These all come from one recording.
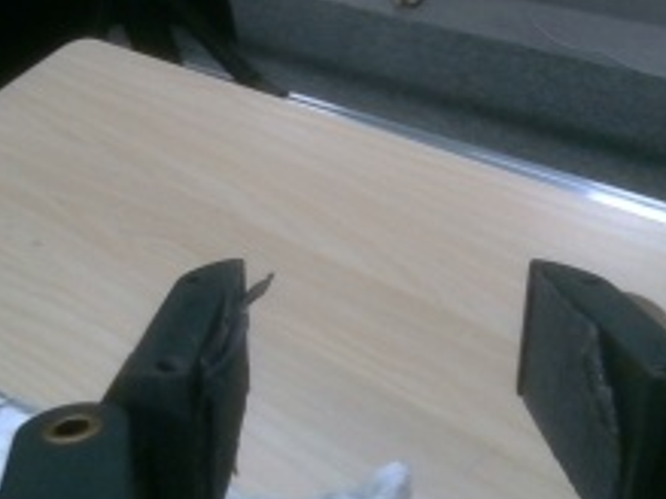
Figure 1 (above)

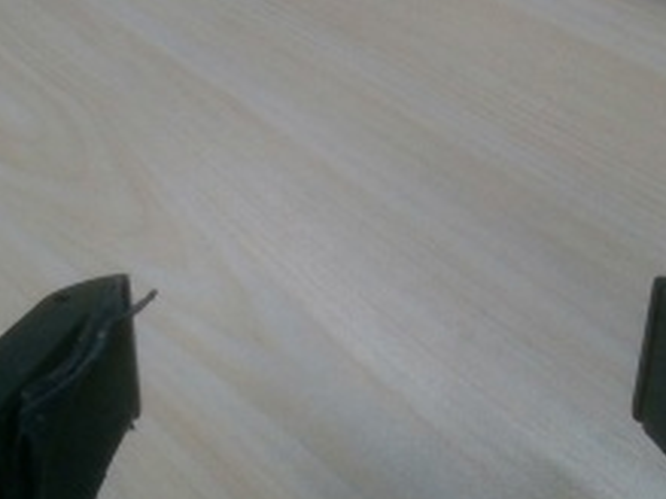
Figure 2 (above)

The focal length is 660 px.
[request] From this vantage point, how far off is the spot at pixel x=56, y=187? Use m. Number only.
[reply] 0.2
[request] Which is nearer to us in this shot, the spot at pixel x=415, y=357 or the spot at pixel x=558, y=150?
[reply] spot at pixel x=415, y=357
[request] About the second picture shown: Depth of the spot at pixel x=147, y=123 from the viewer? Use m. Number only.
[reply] 0.2
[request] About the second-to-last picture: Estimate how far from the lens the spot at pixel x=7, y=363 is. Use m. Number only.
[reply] 0.4
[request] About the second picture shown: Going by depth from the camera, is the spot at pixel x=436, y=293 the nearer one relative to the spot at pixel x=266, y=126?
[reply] Yes
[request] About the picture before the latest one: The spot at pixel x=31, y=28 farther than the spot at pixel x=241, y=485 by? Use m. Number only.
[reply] 1.0
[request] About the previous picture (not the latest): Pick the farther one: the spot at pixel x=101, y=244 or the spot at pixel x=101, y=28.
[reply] spot at pixel x=101, y=28
